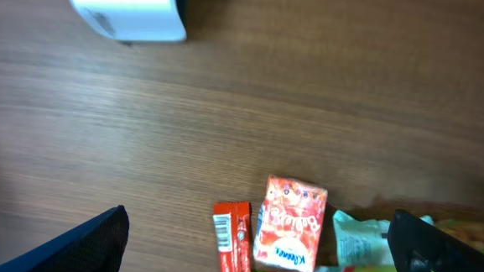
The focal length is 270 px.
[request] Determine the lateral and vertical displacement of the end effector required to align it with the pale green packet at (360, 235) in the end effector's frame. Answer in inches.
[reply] right by 3.5, down by 4.6
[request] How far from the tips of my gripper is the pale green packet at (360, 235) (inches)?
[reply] 7.0
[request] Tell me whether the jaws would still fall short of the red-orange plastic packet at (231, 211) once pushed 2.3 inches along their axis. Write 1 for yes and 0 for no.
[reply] 1
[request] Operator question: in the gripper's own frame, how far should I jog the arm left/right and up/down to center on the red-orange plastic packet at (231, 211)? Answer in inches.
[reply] left by 1.0, down by 4.4
